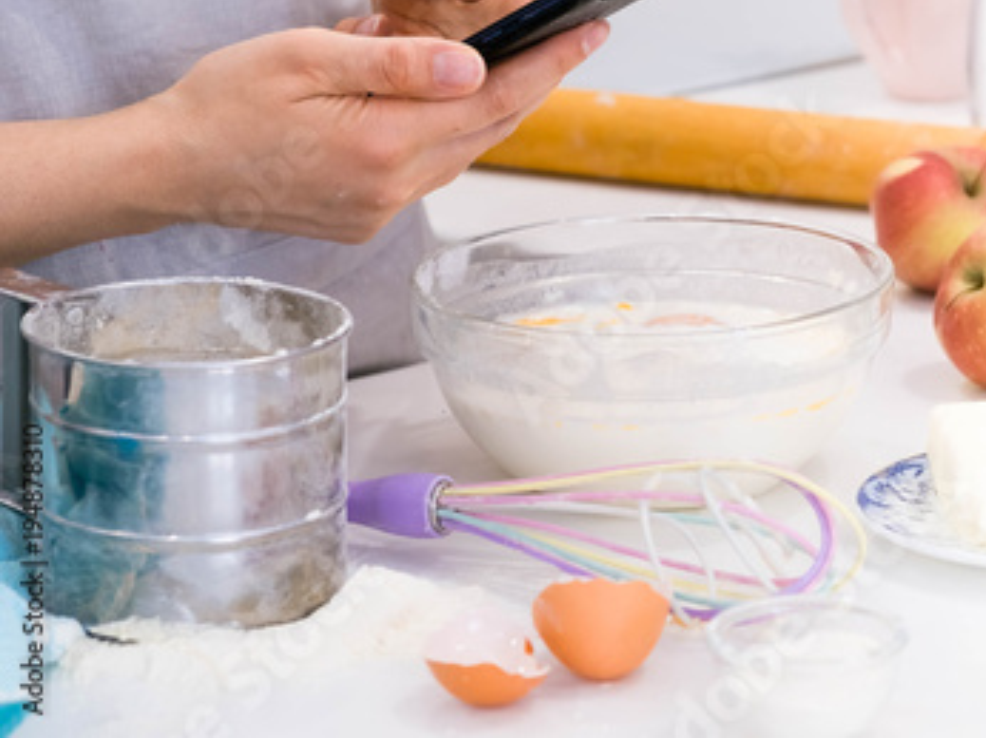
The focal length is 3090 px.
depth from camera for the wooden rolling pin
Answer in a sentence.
It's roughly 178 cm from the lens.
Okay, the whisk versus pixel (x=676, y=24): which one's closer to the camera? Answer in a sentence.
That's the whisk.
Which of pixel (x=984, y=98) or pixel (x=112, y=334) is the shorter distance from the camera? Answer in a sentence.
That's pixel (x=112, y=334).
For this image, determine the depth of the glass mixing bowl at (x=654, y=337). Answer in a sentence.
I'd estimate 126 cm.
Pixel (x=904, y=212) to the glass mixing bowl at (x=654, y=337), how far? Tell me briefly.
Best guess: 37 cm.
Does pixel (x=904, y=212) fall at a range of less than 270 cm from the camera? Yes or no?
Yes.
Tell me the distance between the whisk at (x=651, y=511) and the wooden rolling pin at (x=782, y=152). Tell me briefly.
Looks like 56 cm.
